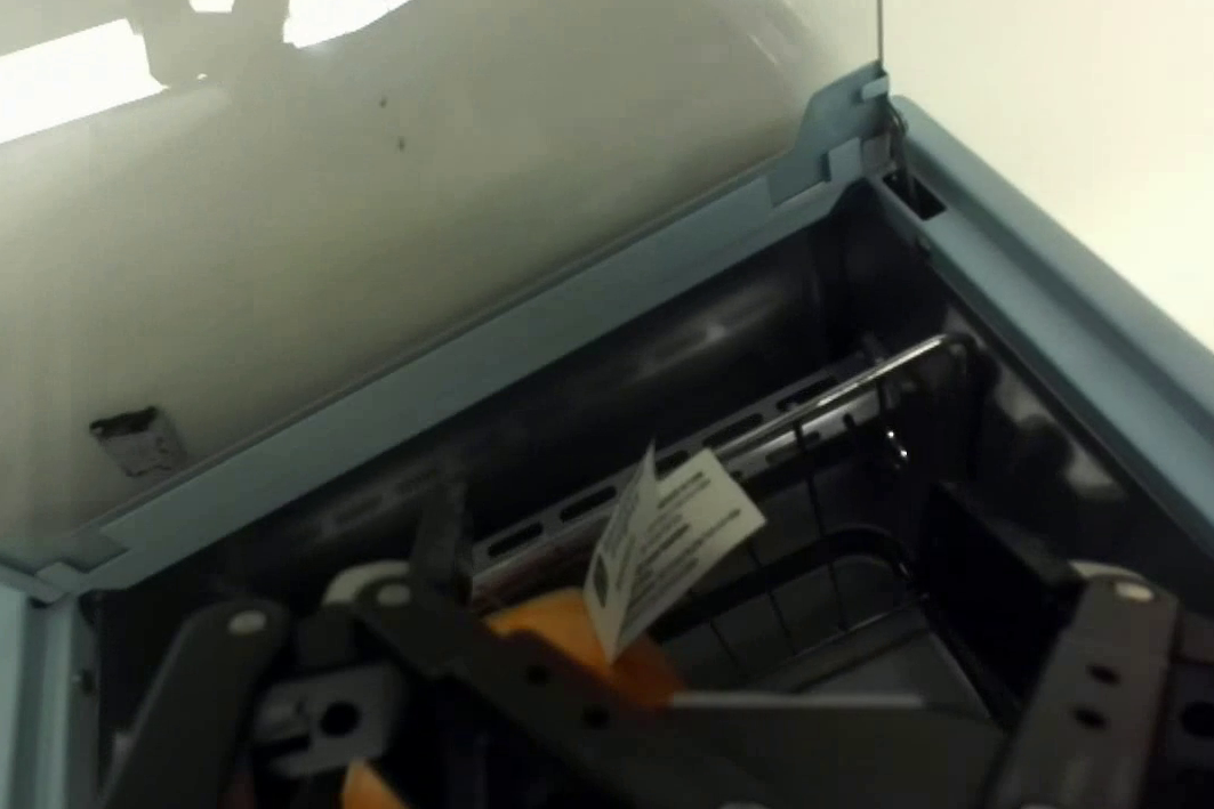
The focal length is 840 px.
Query: Tell me how wide the white paper tag is.
A: 2 cm
B: 5 cm
Result: A
Query: Longest side of the white paper tag — how long (centimeters)? No need to be exact.
Result: 4 cm
